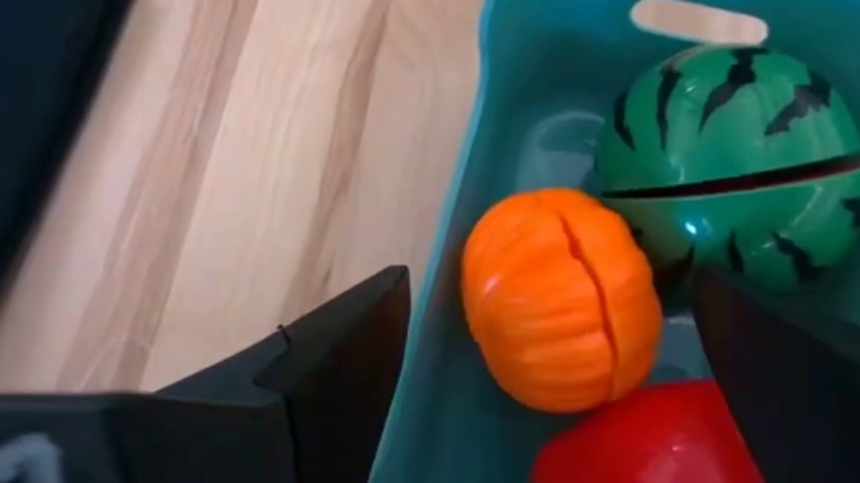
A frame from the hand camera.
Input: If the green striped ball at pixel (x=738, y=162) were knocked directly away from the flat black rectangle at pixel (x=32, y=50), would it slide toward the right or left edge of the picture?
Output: Right.
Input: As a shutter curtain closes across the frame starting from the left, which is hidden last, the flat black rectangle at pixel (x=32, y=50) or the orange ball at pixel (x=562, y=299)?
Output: The orange ball.
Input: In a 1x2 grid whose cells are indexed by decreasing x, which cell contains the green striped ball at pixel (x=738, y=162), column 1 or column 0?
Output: Column 0.
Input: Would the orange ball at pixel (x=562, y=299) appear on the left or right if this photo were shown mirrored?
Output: Left.
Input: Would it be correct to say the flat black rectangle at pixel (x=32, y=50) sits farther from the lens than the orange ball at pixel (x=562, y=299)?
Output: Yes.
